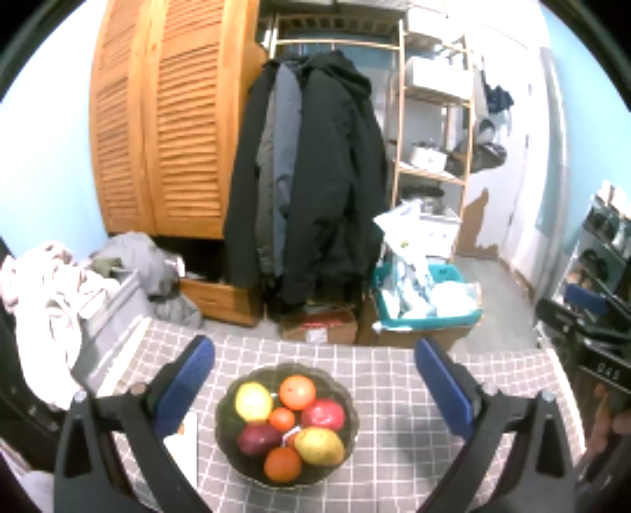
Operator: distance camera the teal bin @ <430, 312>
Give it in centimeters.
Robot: 68.4 cm
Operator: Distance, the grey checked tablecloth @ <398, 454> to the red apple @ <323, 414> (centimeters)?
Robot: 15.5 cm
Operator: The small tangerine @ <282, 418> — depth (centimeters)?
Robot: 34.5 cm
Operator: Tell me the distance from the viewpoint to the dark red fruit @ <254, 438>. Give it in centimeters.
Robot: 29.3 cm
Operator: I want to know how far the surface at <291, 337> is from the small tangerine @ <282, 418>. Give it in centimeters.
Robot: 48.3 cm
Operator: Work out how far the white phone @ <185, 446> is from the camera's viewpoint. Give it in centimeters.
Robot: 28.9 cm
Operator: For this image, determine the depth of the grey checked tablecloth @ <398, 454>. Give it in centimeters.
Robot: 29.7 cm
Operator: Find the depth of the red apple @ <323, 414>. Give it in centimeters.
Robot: 33.1 cm
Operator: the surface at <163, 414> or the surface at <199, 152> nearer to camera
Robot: the surface at <163, 414>
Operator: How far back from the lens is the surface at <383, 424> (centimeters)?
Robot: 34.7 cm
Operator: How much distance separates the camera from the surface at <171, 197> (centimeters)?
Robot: 72.7 cm
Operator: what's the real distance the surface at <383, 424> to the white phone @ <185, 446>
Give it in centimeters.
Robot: 35.3 cm
